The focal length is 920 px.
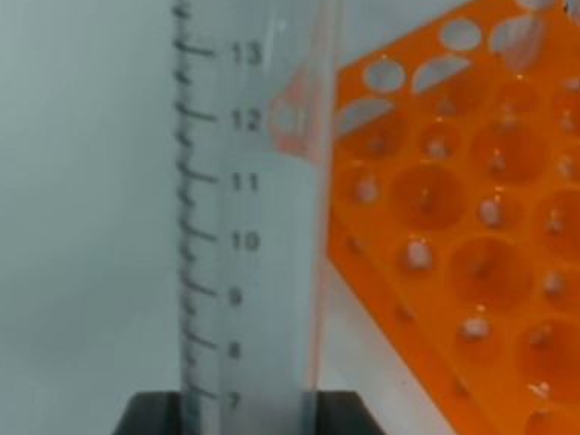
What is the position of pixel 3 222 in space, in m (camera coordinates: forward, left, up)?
(0.381, 0.121, -0.002)

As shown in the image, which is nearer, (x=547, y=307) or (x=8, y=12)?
(x=547, y=307)

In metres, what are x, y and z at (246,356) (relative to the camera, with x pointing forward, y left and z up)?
(0.096, 0.005, -0.015)

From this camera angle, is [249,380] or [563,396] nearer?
[249,380]

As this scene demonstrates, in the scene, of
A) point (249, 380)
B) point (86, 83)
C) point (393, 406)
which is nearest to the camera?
point (249, 380)

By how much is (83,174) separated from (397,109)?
13.8 centimetres

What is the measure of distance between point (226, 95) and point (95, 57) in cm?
34.7

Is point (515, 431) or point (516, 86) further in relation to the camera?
point (516, 86)

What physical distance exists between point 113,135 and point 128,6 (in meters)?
0.071

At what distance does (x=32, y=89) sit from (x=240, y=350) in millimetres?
343

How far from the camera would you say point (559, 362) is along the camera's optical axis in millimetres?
331

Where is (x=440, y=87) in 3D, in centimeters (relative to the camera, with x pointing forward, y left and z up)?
(35.9, -5.7, 4.9)

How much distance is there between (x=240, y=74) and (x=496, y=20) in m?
0.293

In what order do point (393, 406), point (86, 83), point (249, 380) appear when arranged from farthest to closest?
point (86, 83), point (393, 406), point (249, 380)

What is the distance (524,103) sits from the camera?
14.33 inches

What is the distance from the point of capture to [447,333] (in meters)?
0.311

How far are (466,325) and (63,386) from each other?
6.01 inches

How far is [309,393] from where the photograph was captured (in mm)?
103

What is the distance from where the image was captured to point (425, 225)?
33.1cm

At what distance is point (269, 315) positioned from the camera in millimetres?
96

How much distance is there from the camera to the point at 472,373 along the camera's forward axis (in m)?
0.312

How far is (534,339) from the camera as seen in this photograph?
332 mm

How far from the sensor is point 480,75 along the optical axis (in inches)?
14.08
